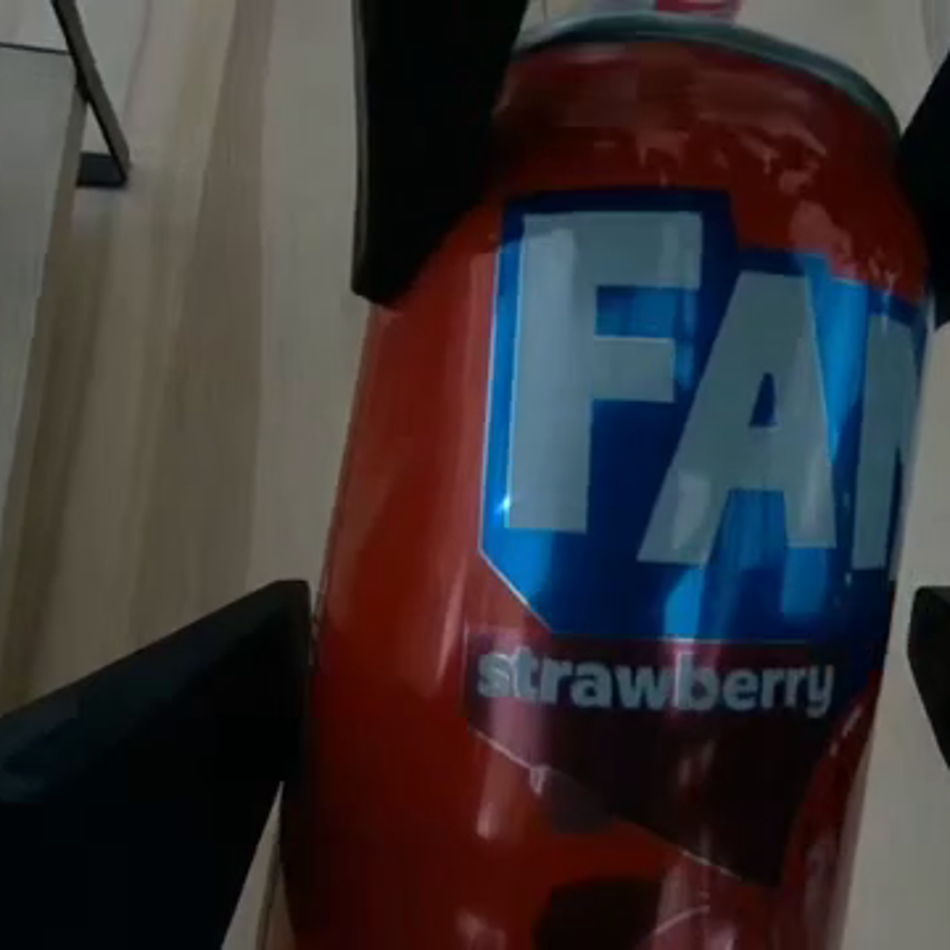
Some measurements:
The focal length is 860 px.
required fingertip move to reach the can located at (x=608, y=608) (millimeters):
left 6, up 21 and back 33
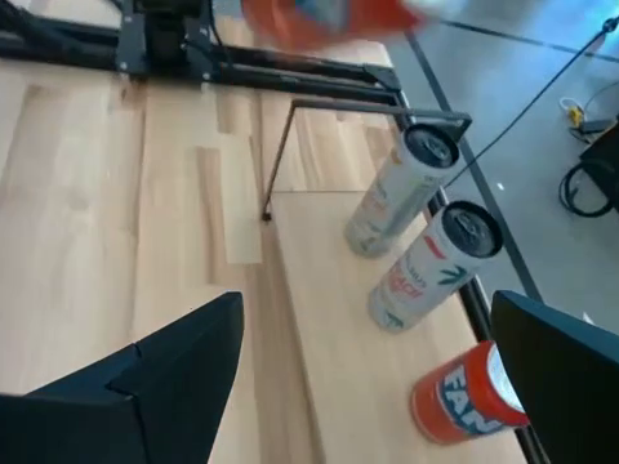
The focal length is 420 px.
required fingertip move to reach the red can located at (x=467, y=406) (millimeters):
right 90, down 181 and forward 158
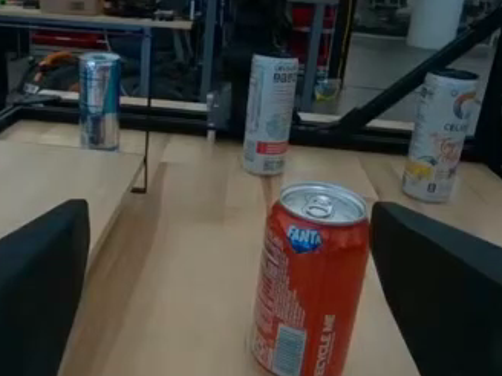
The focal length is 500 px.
required fingertip move to reach the can located at (x=314, y=245) (millimeters):
right 56, down 96 and forward 149
